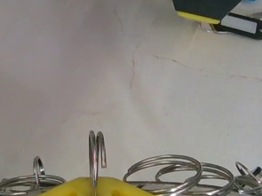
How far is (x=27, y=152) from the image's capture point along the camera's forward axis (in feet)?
0.848

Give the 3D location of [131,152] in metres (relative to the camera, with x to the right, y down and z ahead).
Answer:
(-0.001, 0.039, 0.260)

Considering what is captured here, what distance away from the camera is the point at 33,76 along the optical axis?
29.0 cm

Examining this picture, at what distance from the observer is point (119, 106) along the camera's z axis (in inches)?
10.94

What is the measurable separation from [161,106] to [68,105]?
0.239ft

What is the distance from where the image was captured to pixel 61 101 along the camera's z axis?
279 mm

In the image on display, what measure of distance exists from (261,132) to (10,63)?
20.9 centimetres

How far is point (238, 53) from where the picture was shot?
30.3 cm

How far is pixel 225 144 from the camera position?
265 mm

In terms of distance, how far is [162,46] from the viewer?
1.005ft

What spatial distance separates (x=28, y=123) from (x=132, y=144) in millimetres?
83

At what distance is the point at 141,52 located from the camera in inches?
11.93

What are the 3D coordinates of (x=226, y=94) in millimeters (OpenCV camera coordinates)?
(74, -3, 284)

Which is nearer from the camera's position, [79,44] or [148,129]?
[148,129]

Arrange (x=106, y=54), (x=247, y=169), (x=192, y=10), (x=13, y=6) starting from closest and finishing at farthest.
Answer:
(x=247, y=169) → (x=192, y=10) → (x=106, y=54) → (x=13, y=6)

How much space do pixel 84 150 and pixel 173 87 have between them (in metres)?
0.087

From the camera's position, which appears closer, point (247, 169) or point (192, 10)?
point (247, 169)
